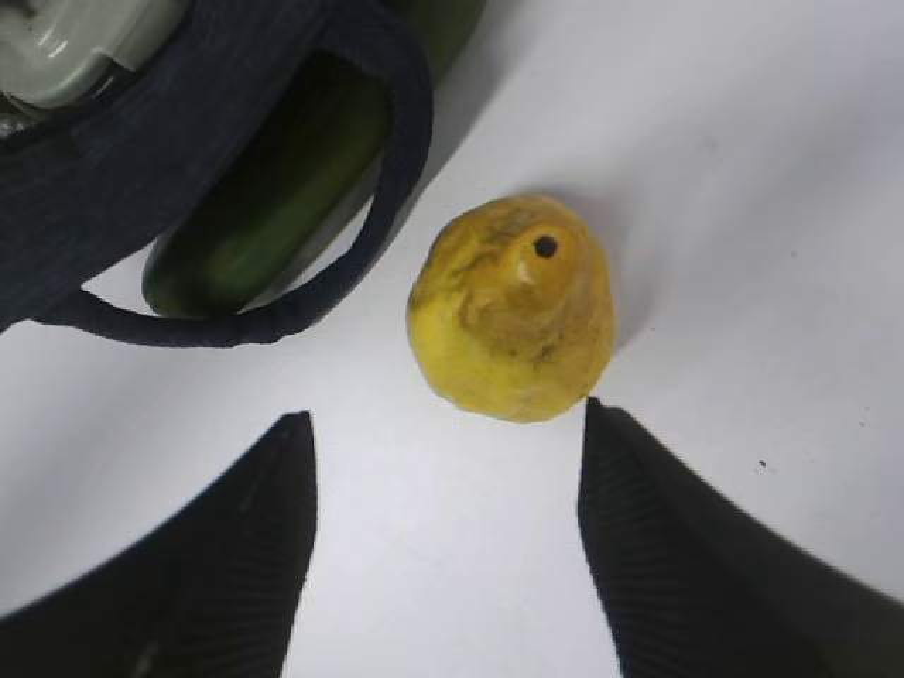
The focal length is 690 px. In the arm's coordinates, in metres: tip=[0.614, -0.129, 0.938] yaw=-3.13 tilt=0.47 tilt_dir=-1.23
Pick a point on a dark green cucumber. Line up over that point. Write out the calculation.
Dark green cucumber: pixel (318, 141)
Going straight down, the gripper lands at: (493, 399)
Error right in the picture ≈ -0.061 m
Error up in the picture ≈ 0.087 m
Picture right, in the arm's axes = (cos(yaw), sin(yaw)) = (cos(-3.13), sin(-3.13)) = (-1.000, -0.012)
Picture up, in the arm's axes = (-sin(yaw), cos(yaw)) = (0.012, -1.000)
Move = error right · picture right + error up · picture up = -0.061 · (-1.000, -0.012) + 0.087 · (0.012, -1.000) = (0.062, -0.086) m
Goal = tip + move = (0.614, -0.129) + (0.062, -0.086) = (0.676, -0.215) m
Distance to move = √(0.062² + (-0.086)²) = 0.106 m
Lined up before moving (within 0.02 m)? 0.106 ≥ 0.02, so no
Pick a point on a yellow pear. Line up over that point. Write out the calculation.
Yellow pear: pixel (510, 302)
Going straight down, the gripper lands at: (493, 399)
Error right in the picture ≈ 0.006 m
Error up in the picture ≈ 0.030 m
Picture right, in the arm's axes = (cos(yaw), sin(yaw)) = (cos(-3.13), sin(-3.13)) = (-1.000, -0.012)
Picture up, in the arm's axes = (-sin(yaw), cos(yaw)) = (0.012, -1.000)
Move = error right · picture right + error up · picture up = 0.006 · (-1.000, -0.012) + 0.030 · (0.012, -1.000) = (-0.006, -0.030) m
Goal = tip + move = (0.614, -0.129) + (-0.006, -0.030) = (0.608, -0.159) m
Distance to move = √((-0.006)² + (-0.030)²) = 0.031 m
Lined up before moving (within 0.02 m)? 0.031 ≥ 0.02, so no
